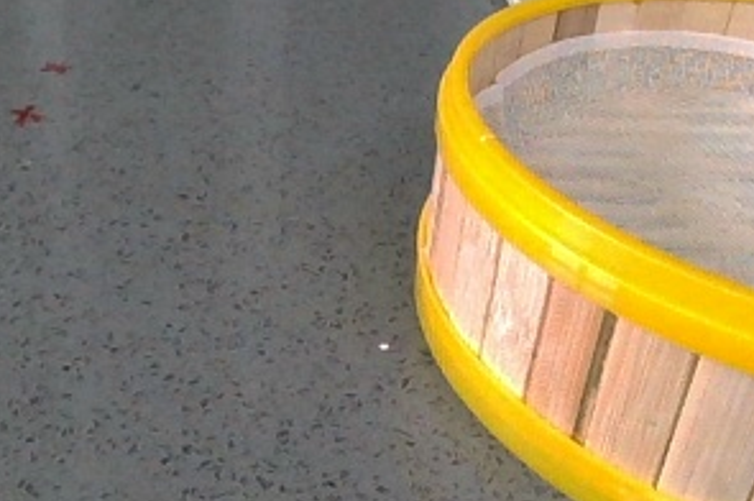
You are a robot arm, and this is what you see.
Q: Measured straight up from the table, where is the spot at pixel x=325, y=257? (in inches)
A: 0.0in
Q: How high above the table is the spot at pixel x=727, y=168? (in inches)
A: 1.1in
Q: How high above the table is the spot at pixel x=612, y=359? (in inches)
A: 1.6in
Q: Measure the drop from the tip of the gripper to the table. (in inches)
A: 4.0in
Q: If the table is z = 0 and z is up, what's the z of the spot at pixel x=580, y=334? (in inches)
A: 1.7in
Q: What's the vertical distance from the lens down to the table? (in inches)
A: 6.8in
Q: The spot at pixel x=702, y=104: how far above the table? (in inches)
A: 1.2in
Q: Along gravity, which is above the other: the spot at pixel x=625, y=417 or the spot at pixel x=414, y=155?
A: the spot at pixel x=625, y=417
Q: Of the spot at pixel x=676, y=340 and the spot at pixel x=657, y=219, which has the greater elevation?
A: the spot at pixel x=676, y=340
